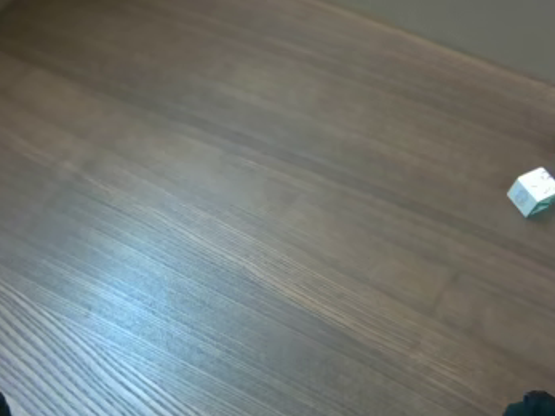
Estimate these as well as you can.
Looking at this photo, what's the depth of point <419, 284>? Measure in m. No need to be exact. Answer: 0.47 m
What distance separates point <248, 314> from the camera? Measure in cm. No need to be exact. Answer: 45 cm
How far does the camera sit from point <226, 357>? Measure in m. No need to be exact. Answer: 0.43 m
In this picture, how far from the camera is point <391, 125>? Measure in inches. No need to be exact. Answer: 23 in
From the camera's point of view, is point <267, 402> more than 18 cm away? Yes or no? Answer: yes
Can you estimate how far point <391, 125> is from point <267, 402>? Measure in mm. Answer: 323 mm
